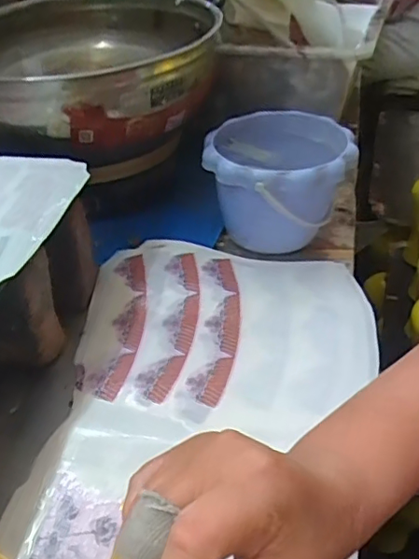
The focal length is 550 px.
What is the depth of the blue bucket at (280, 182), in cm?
63.9
